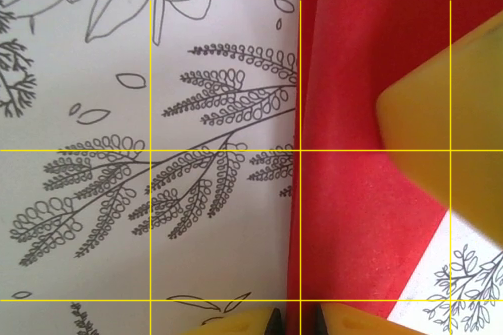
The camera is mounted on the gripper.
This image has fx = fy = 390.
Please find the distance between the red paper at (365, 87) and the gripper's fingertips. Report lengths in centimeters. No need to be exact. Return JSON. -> {"estimate_cm": 6}
